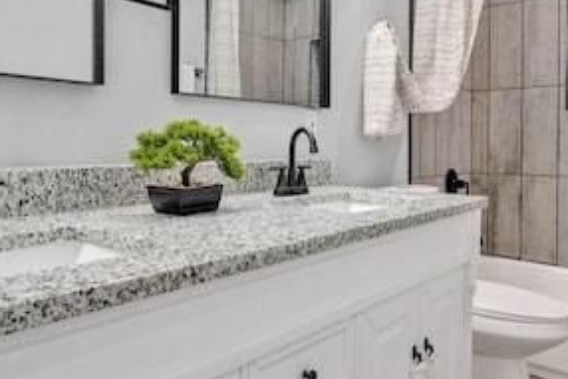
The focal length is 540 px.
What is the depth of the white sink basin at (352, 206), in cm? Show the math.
Edge pixels: (311, 205), (382, 209)
Real span ≈ 23.1 cm
Apparent span = sqrt((382 - 311)^2 + (209 - 205)^2) = 71 px
Distance from the camera = focal length * real span / apparent span = 540 * 23.1 / 71 = 175.7 cm
